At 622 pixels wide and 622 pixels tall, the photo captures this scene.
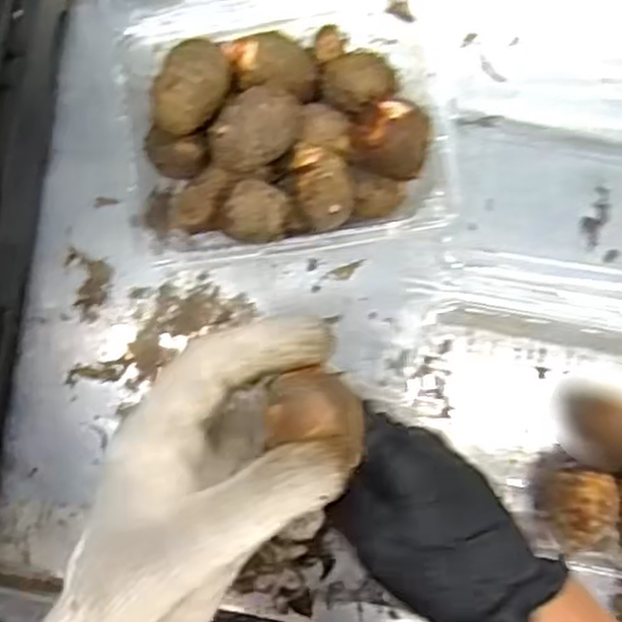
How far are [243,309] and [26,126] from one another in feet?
0.533

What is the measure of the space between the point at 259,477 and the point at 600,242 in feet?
0.950

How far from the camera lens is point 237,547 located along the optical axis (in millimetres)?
244

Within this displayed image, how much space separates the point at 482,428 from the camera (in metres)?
0.452

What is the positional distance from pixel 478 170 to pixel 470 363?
11.1 cm

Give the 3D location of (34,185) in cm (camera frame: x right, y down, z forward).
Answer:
(-16.4, -7.4, 43.4)

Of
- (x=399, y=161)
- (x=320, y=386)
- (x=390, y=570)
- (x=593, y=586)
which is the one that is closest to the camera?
(x=320, y=386)

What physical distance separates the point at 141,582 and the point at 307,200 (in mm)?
222

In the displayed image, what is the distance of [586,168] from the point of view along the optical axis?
0.461m

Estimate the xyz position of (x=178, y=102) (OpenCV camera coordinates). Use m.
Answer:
(-0.068, -0.105, 0.383)

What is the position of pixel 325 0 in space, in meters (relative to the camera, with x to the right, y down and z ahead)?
(0.007, -0.183, 0.458)

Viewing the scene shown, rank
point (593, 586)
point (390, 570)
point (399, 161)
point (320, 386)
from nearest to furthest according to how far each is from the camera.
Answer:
point (320, 386) → point (390, 570) → point (399, 161) → point (593, 586)

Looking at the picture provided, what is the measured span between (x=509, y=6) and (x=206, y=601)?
373 mm

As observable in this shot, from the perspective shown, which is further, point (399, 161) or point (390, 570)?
point (399, 161)

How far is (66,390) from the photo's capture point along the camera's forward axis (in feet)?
1.472

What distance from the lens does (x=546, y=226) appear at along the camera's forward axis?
0.459 m

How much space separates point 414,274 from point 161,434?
0.232 metres

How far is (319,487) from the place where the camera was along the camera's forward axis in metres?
0.252

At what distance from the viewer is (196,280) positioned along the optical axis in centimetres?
45.1

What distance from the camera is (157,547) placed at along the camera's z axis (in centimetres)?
24.2

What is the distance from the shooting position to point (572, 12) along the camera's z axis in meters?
0.462

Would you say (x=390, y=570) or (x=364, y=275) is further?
(x=364, y=275)
